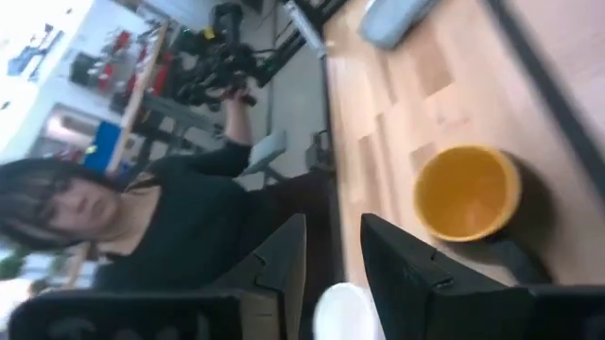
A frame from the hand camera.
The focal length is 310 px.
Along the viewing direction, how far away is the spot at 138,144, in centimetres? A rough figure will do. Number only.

286

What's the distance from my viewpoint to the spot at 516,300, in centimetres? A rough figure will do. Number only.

4

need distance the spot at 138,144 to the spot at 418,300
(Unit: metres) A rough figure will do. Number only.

3.22

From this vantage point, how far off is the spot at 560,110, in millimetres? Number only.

317

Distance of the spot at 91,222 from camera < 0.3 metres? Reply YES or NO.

NO

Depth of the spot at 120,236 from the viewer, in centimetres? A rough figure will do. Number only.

63

